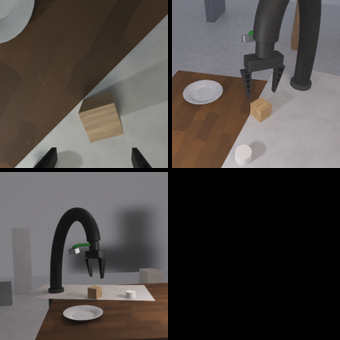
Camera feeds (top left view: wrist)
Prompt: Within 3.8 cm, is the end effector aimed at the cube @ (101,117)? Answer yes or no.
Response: Yes

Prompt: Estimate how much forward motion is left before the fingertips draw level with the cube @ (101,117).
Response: I'd say 49 mm.

